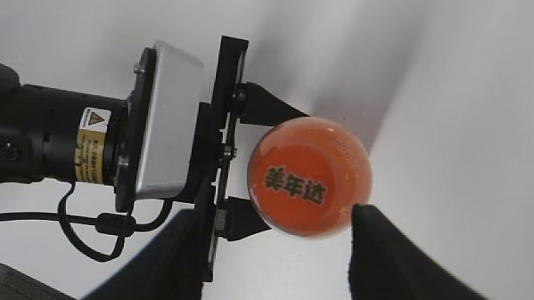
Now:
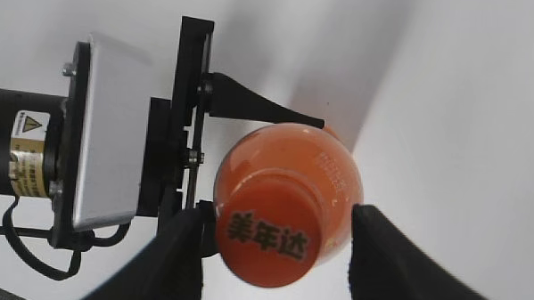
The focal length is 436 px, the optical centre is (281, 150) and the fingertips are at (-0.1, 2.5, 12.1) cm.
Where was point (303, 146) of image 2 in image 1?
[322, 132]
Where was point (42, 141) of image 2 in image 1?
[104, 132]
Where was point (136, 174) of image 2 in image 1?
[187, 153]
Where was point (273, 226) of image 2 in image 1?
[299, 178]
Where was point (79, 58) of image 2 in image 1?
[148, 59]
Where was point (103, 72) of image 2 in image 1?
[166, 71]
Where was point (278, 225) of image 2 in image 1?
[303, 177]
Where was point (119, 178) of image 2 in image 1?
[174, 155]
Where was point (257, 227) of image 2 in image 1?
[287, 178]
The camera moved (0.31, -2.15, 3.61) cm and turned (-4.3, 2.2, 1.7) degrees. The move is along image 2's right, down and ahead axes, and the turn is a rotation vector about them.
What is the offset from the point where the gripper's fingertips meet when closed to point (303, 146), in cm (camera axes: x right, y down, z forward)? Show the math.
In image 1: (322, 132)
Lens distortion: small
With the camera's turn undone = (322, 132) rotated by (4.3, -2.2, -1.7) degrees = (304, 98)
Parallax in y = 98 − 146 = -48 px
Pixels from centre = 98 − 150 = -52 px
Depth = (focal length × move down − pixels from centre × move ahead) / parallax = (436 × (-2.15) − (-52) × 3.61) / (-48) = (-937.4 − (-187.72)) / (-48) = -749.68 / (-48) = 15.6 cm
Right of the camera = (x − centre x) × depth / focal length = (303 − 281) × 15.6 / 436 = 0.8 cm
Down from the camera = (y − centre y) × depth / focal length = (146 − 150) × 15.6 / 436 = -0.1 cm
From the fingertips = (right, down, depth) − fingertips = (0.8, -0.1, 15.6) − (-0.1, 2.5, 12.1) = (0.9, -2.6, 3.5) cm
Would closing now pinch that exact spot? no
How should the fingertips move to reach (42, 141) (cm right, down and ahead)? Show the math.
In image 1: (104, 132)
Lens distortion: small
With the camera's turn undone = (104, 132) rotated by (4.3, -2.2, -1.7) degrees = (82, 104)
Parallax in x = 82 − 42 = 40 px
Pixels from centre = 82 − 281 = -199 px
Depth = (focal length × move right − pixels from centre × move ahead) / parallax = (436 × 0.31 − (-199) × 3.61) / 40 = (135.16 − (-718.39)) / 40 = 853.55 / 40 = 21.3 cm
Right of the camera ≈ -11.5 cm
Down from the camera ≈ -0.4 cm
From the fingertips = (right, down, depth) − fingertips = (-11.5, -0.4, 21.3) − (-0.1, 2.5, 12.1) = (-11.4, -2.9, 9.2) cm
Would closing now pinch that exact spot? no
